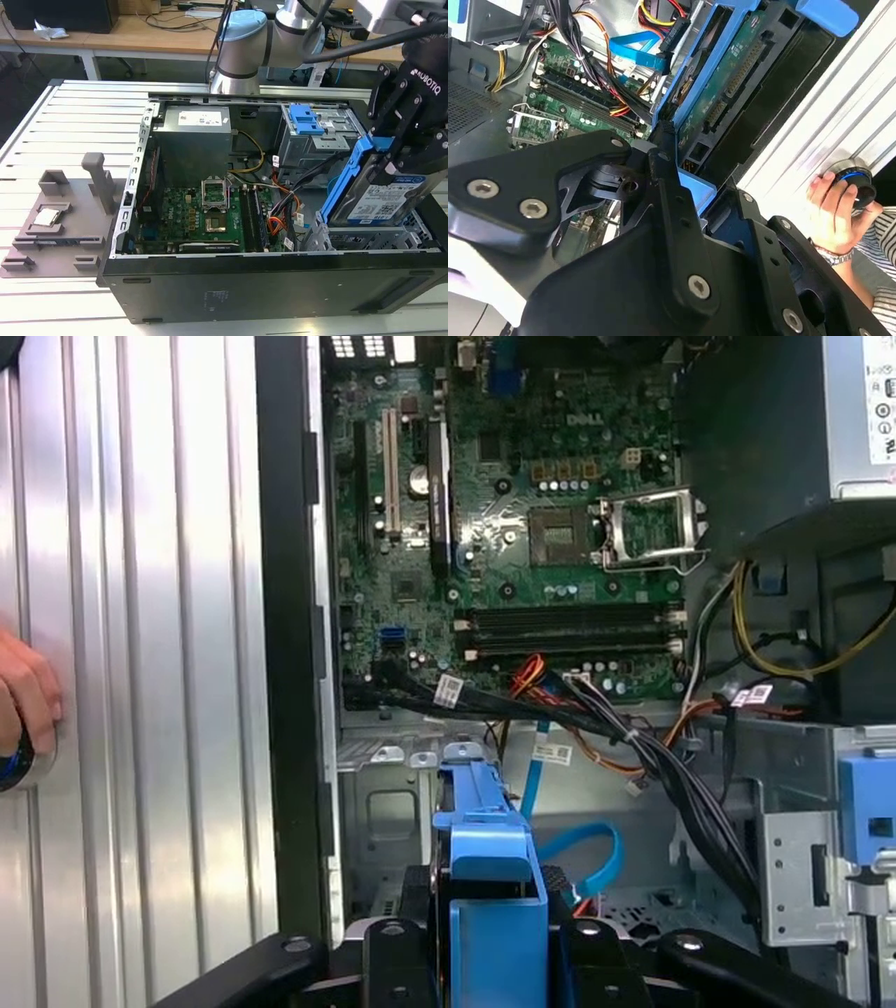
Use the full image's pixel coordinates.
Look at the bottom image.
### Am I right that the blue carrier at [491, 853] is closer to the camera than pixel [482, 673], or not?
yes

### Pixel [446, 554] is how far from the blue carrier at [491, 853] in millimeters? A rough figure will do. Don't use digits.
two hundred thirty-five millimetres

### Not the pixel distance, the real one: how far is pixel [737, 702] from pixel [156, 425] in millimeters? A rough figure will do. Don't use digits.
four hundred forty-six millimetres

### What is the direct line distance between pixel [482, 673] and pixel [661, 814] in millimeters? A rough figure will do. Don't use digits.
one hundred seventy-one millimetres

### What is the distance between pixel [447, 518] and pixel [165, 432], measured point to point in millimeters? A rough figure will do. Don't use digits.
two hundred forty-three millimetres

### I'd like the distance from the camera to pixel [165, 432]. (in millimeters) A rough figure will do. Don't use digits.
four hundred ten millimetres

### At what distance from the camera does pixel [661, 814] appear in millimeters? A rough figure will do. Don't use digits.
four hundred nine millimetres

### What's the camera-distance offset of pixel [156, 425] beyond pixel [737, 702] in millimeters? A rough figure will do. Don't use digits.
eighty-five millimetres

